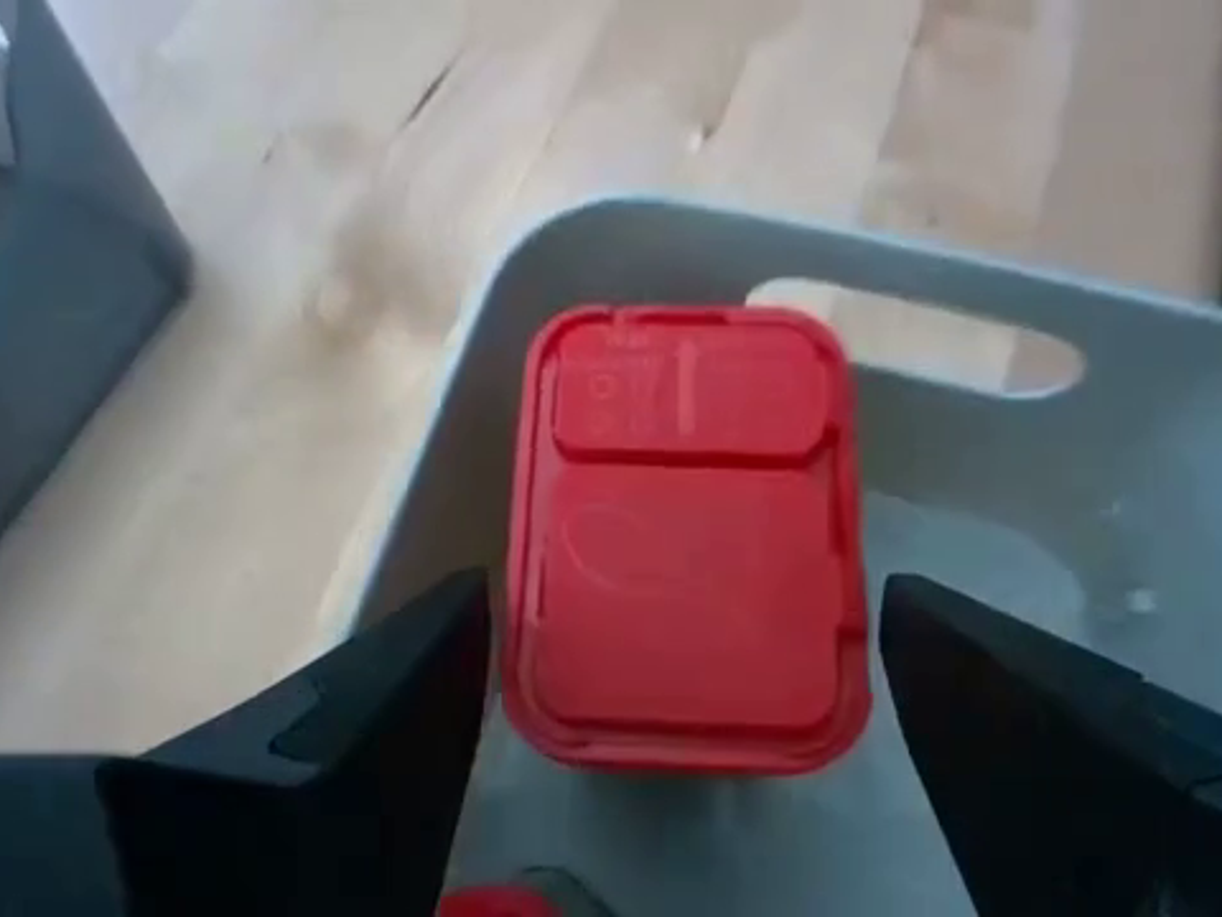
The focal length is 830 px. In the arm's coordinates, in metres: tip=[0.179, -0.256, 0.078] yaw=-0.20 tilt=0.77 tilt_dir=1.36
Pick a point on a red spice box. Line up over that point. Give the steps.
Red spice box: pixel (686, 538)
Spot straight below the gripper: (666, 611)
Offset right in the image ≈ 0.003 m
Offset up in the image ≈ 0.008 m
Image right, in the arm's axes = (cos(yaw), sin(yaw)) = (cos(-0.20), sin(-0.20)) = (0.980, -0.199)
Image up, in the arm's axes = (-sin(yaw), cos(yaw)) = (0.199, 0.980)
Move = offset right × image right + offset up × image up = 0.003 × (0.980, -0.199) + 0.008 × (0.199, 0.980) = (0.005, 0.007) m
Goal = tip + move = (0.179, -0.256) + (0.005, 0.007) = (0.184, -0.249) m
Length of the move = √(0.005² + 0.007²) = 0.009 m
Lined up to begin with (within 0.02 m)? 0.009 < 0.02, so yes
